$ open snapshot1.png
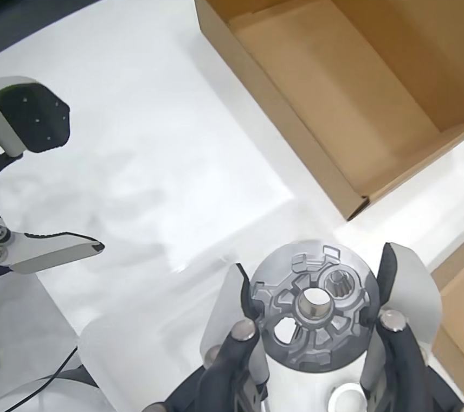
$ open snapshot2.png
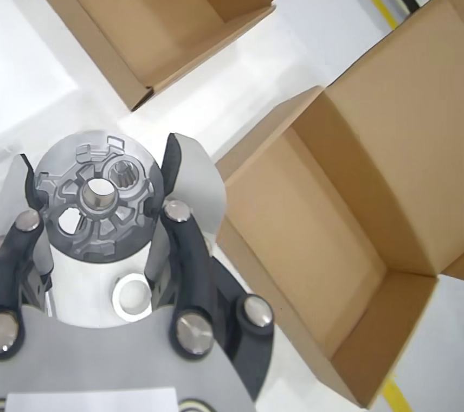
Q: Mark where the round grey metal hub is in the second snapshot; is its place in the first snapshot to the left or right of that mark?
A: right
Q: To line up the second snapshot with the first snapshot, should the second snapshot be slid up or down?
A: down
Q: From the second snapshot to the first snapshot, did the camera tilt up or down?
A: up
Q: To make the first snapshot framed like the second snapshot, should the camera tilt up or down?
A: down
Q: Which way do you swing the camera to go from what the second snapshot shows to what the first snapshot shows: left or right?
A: left
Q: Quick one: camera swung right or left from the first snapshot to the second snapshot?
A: right
